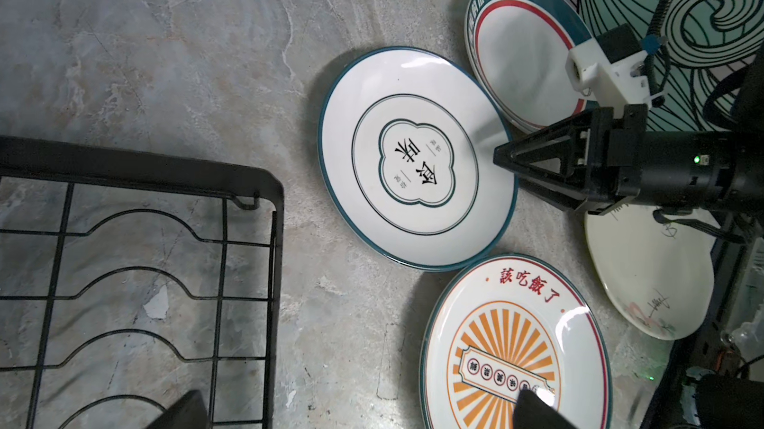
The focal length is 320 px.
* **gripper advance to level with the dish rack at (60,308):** 91 millimetres
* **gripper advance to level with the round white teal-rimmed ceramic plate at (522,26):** 386 millimetres
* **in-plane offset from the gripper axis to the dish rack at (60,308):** left 186 millimetres / down 48 millimetres
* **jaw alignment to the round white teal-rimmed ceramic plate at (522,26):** right 200 millimetres / up 109 millimetres
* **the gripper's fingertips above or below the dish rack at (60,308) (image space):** below
